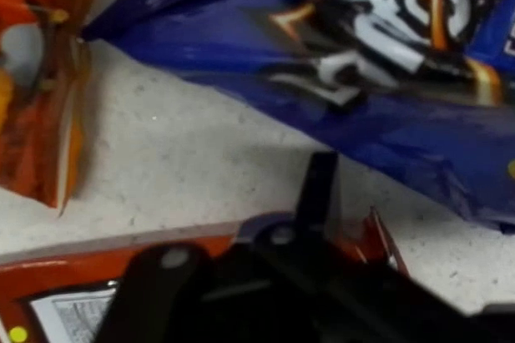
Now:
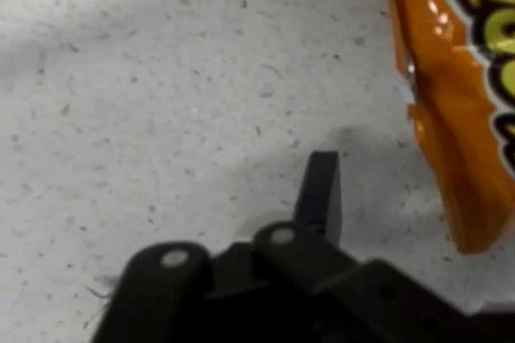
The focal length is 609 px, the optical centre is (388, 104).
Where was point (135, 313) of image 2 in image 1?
on the gripper
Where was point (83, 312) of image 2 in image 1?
out of view
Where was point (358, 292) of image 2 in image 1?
on the gripper
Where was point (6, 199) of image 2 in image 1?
out of view
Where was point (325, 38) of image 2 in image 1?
out of view
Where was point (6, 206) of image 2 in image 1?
out of view
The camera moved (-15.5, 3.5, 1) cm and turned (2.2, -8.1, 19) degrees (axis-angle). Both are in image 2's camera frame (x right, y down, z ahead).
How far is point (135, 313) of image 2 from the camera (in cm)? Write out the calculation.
Same point in image 1: it moves with the camera, so can't triangulate
Depth ≈ 9.1 cm
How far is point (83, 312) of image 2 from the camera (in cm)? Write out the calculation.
Same point in image 1: out of view, so can't triangulate
Depth ≈ 20.6 cm
